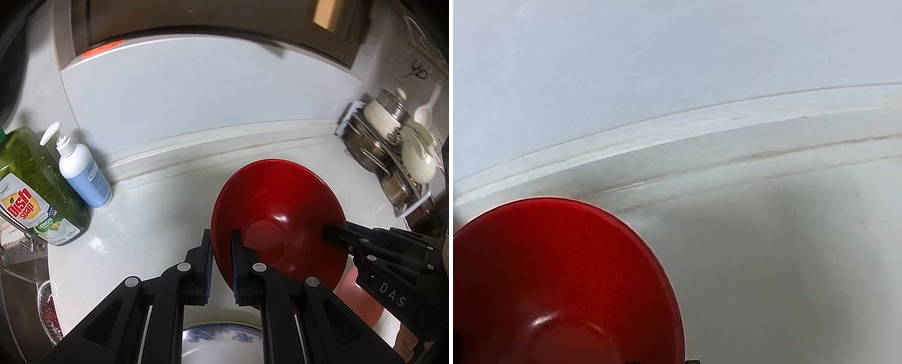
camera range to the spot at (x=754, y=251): 294 mm.
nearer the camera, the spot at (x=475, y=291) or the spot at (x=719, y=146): The spot at (x=475, y=291).
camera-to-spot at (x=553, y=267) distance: 152 mm.
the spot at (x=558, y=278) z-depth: 154 mm.
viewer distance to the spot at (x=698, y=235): 312 mm.
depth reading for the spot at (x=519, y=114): 298 mm.
